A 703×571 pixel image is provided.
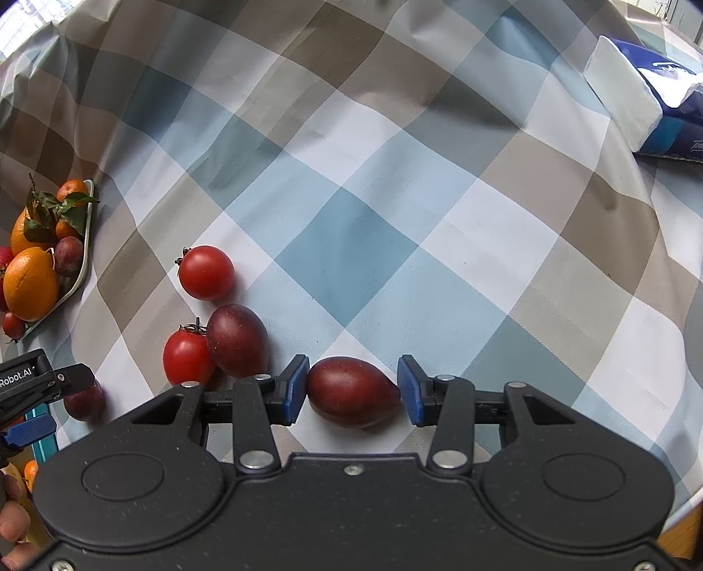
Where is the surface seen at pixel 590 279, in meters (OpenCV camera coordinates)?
(0.141, -0.005, 0.160)

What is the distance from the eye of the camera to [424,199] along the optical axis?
0.195m

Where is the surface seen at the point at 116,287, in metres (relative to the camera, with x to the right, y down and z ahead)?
(-0.197, -0.001, 0.219)

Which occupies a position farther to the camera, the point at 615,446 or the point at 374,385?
the point at 374,385

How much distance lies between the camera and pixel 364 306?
18.1 centimetres

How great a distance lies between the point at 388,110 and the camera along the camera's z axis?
0.700 ft

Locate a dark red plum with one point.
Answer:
(353,392)

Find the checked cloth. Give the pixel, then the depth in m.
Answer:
(352,229), 0.195 m

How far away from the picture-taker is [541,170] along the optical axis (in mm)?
187

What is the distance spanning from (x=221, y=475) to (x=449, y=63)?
0.260m

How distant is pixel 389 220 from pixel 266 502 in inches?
6.72

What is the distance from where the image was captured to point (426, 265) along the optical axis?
7.17 inches

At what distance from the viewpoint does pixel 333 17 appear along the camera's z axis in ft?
0.653

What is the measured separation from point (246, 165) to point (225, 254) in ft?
0.269

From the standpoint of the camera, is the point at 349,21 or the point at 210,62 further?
the point at 210,62

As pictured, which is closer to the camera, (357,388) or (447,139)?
(357,388)

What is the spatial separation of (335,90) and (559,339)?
9.03 inches

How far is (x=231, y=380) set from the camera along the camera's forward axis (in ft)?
0.590

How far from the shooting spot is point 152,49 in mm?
202
